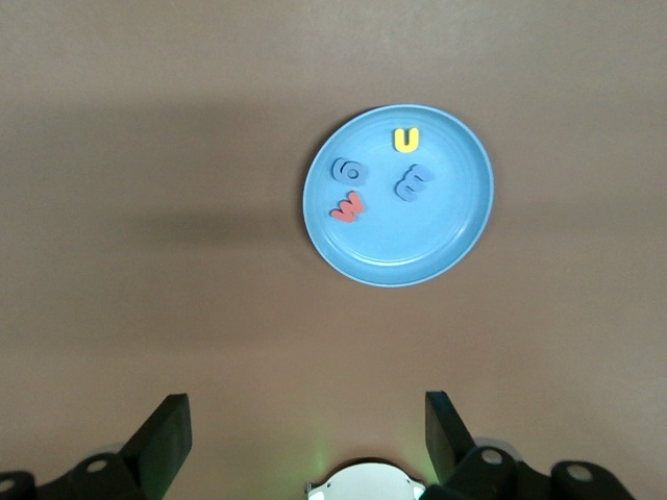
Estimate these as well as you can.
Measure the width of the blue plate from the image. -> 7.7in
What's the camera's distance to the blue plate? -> 16.5in
